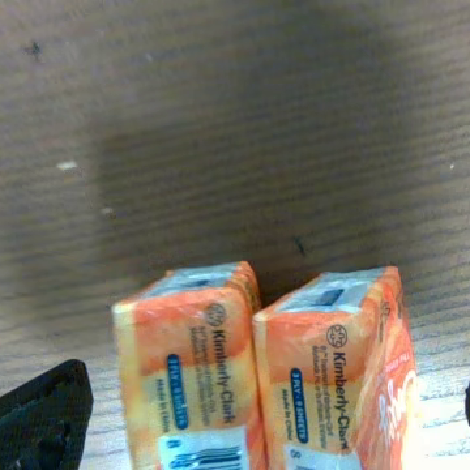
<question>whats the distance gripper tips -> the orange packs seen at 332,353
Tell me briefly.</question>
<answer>Around 1.0 inches to the orange packs seen at 332,353.</answer>
